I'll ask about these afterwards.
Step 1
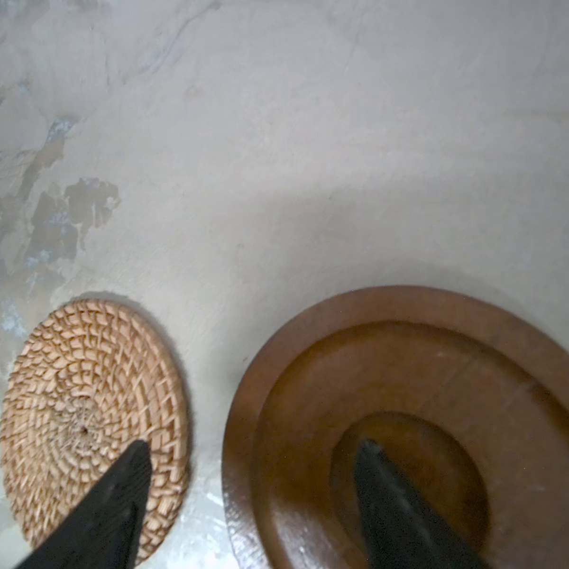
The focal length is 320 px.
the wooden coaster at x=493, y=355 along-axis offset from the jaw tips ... 0.2 inches
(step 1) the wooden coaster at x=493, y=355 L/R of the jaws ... right
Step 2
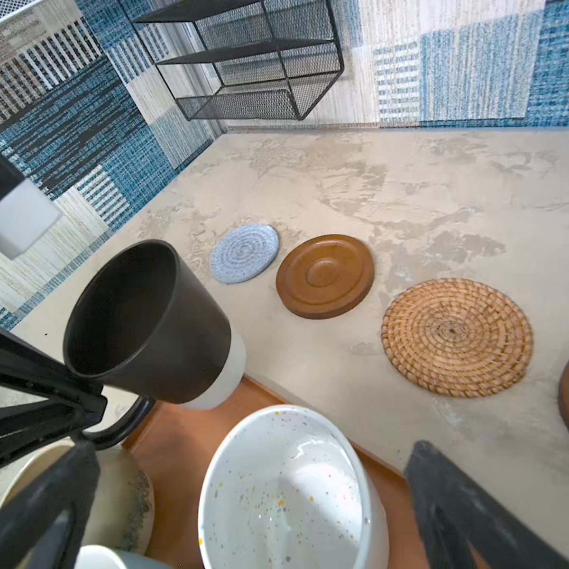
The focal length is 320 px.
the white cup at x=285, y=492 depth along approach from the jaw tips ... 3.4 inches
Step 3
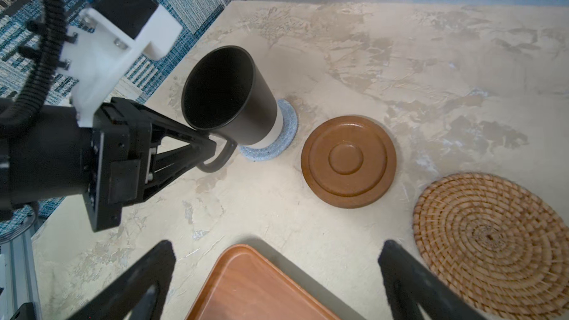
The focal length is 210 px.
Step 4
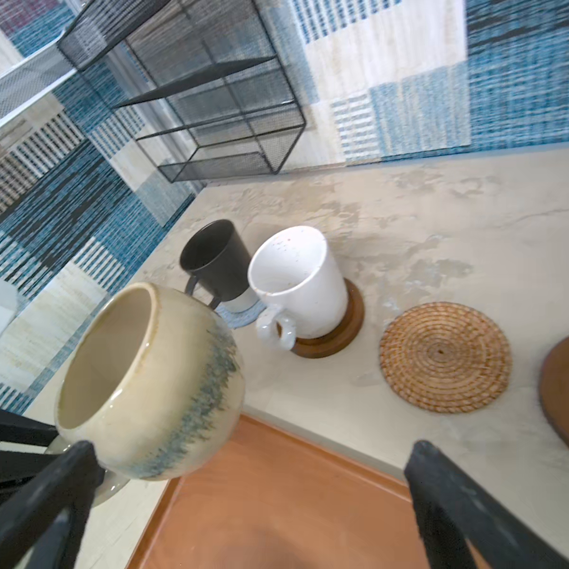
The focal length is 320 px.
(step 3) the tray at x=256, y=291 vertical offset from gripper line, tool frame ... 6.3 inches down
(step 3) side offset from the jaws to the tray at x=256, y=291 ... 0.8 inches to the left
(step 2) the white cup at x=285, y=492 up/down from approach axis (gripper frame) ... 6.0 inches down
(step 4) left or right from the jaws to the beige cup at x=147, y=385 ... left
